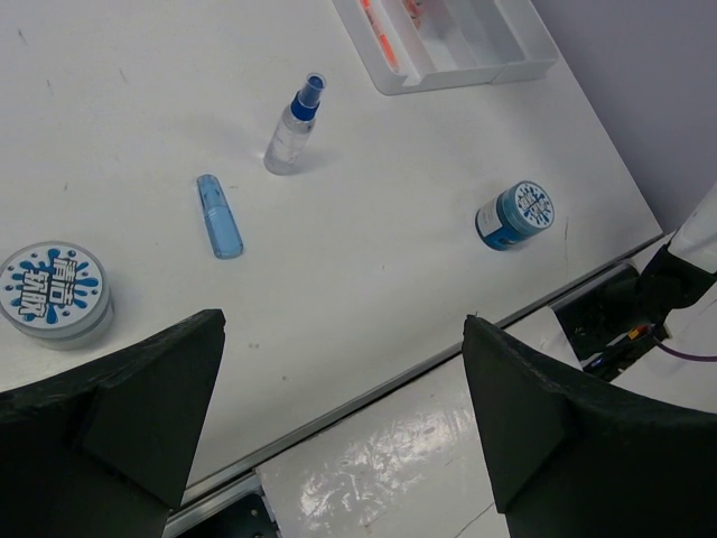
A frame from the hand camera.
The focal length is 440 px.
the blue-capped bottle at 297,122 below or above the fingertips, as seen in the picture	above
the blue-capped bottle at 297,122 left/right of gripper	left
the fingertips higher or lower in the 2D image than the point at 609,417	higher
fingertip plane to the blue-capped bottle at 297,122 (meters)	0.27
